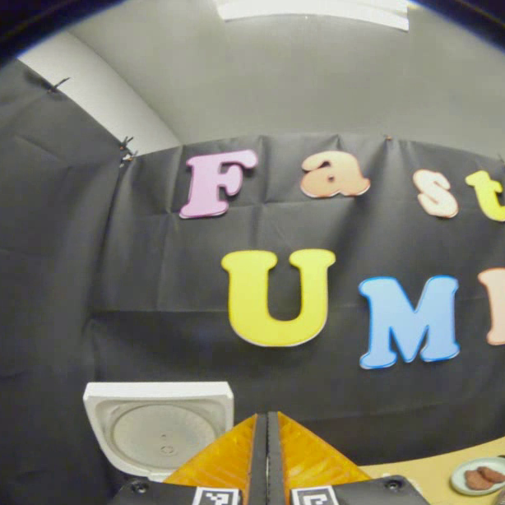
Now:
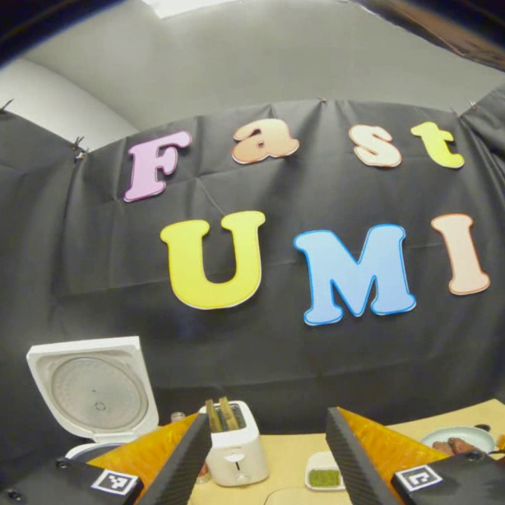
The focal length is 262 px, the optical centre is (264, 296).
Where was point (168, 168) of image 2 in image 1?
[231, 188]
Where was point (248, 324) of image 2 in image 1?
[305, 363]
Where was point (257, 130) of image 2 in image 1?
[326, 162]
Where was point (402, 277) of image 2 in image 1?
[451, 327]
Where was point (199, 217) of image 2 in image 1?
[265, 248]
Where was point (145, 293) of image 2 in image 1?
[197, 321]
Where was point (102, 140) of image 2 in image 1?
[150, 144]
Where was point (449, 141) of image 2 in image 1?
[498, 193]
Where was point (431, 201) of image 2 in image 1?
[479, 254]
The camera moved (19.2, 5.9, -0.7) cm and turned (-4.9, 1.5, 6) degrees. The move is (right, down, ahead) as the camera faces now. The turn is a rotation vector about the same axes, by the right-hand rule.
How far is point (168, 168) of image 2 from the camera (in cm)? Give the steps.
In image 1: (231, 188)
Lens distortion: too large to triangulate
Depth by eye: about 92.2 cm
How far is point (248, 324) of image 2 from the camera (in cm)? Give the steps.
In image 1: (305, 363)
Lens distortion: too large to triangulate
Depth by eye: about 86.1 cm
